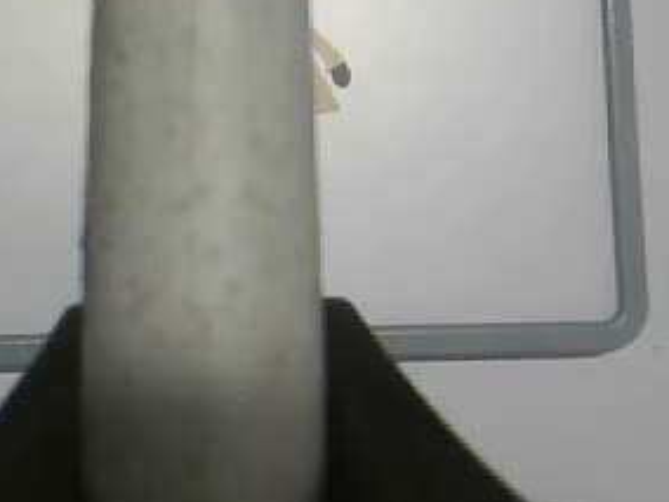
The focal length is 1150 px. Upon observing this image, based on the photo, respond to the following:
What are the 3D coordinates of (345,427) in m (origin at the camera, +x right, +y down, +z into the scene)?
(0.001, 0.014, 0.095)

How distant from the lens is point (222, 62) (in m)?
0.090

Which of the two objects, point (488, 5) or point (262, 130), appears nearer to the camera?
point (262, 130)

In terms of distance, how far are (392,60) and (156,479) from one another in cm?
21.8

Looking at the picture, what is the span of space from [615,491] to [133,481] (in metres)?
0.237

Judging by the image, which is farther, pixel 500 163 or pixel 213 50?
pixel 500 163

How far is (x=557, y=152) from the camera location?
30.0cm

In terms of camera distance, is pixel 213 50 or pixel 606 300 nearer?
pixel 213 50

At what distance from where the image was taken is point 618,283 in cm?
30.1

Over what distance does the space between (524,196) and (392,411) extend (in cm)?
20.8

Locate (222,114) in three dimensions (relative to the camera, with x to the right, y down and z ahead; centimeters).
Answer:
(-0.9, -1.1, 9.0)

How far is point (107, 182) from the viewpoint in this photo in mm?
91

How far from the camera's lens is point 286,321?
0.091 meters

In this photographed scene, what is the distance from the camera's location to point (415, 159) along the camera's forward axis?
29.5cm

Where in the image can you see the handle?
(196, 175)

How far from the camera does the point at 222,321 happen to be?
0.088 meters

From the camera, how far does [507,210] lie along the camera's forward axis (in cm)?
29.8
